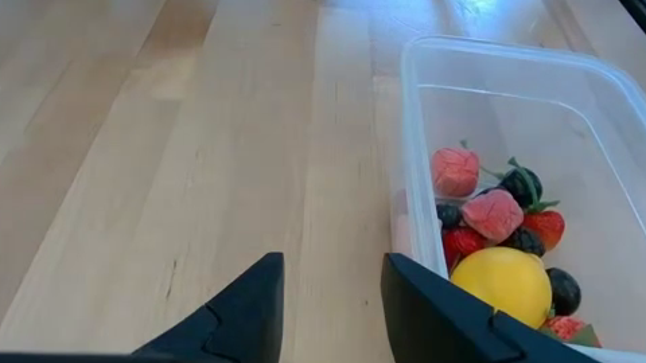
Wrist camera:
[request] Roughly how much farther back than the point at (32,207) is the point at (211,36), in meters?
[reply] 0.140
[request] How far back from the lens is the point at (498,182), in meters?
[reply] 0.316
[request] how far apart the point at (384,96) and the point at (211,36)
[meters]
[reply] 0.160
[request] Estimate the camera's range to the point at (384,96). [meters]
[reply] 0.361
